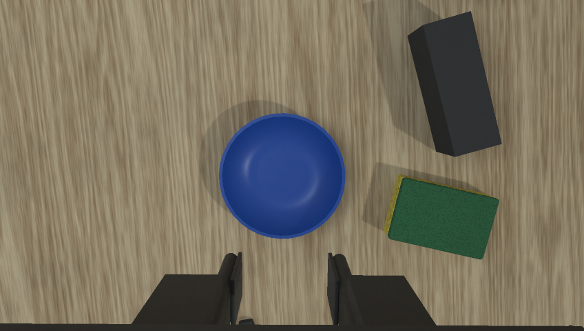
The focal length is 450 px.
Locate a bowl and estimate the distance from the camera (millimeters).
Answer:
(282, 176), 437 millimeters

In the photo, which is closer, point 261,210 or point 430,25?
point 430,25

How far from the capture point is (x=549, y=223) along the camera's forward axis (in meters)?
0.44

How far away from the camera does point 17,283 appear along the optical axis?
1.499ft

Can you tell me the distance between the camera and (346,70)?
1.407 ft

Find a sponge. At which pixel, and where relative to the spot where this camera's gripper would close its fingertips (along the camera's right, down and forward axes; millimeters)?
[440,216], offset (139, 12, 268)

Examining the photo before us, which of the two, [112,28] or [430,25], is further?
[112,28]

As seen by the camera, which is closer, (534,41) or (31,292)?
(534,41)

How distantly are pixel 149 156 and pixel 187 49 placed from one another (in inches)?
4.27

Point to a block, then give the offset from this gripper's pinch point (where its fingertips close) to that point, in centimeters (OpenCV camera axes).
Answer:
[454, 85], offset (13.8, -10.2, 22.9)

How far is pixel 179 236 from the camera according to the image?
1.474 feet

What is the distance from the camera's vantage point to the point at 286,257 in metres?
0.45

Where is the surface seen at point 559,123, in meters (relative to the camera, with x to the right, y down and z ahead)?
(0.256, -0.040, 0.432)

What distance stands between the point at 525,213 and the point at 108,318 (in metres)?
0.43

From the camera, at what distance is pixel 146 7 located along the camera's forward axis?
16.71 inches

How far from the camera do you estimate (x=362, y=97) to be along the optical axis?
431mm

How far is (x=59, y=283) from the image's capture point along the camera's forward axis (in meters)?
0.46

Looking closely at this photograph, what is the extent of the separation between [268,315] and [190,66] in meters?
0.26

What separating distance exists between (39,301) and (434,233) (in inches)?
15.62

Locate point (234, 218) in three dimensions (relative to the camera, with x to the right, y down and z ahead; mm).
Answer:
(-57, 53, 447)
